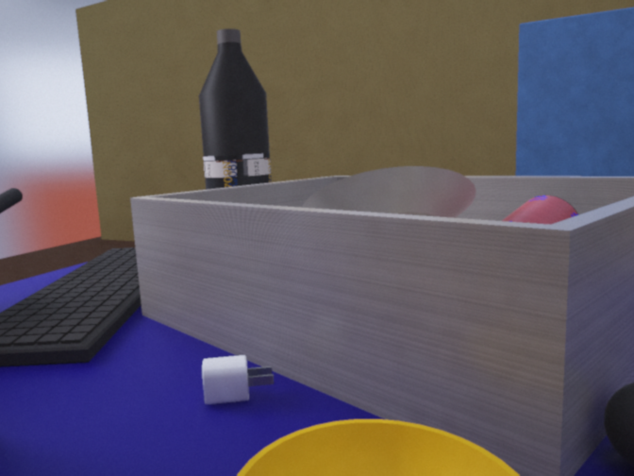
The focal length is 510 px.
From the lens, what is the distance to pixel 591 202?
1.577 ft

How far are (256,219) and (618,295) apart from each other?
0.220 metres

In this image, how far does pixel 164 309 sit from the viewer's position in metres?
0.479

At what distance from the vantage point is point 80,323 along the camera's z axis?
0.442 meters

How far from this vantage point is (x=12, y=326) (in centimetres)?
44.1

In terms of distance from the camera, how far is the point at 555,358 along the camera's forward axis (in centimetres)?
23.1

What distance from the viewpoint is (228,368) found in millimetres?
323

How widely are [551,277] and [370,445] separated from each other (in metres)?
0.110

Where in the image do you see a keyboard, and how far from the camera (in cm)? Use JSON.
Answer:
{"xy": [63, 316], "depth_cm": 46.3}

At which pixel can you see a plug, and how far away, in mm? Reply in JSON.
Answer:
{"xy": [231, 379], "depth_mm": 322}

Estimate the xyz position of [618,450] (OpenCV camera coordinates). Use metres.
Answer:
(0.141, 0.099, 0.250)

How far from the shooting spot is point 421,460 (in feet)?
0.767

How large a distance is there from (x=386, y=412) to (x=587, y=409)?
4.06 inches

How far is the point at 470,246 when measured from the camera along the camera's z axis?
0.251 meters

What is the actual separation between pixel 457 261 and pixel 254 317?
0.578ft

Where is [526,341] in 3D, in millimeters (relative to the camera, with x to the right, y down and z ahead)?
(94, 47, 238)
